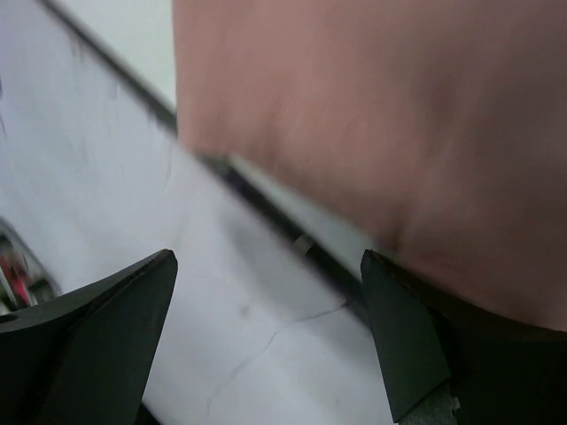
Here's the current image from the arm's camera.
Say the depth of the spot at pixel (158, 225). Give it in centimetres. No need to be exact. 23 cm
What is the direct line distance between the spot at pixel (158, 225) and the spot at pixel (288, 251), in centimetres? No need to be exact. 11 cm
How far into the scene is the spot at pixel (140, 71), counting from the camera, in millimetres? 165 mm
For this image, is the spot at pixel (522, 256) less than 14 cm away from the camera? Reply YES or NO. YES
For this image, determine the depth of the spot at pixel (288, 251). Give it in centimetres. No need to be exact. 17 cm
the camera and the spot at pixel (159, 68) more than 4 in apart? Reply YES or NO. YES
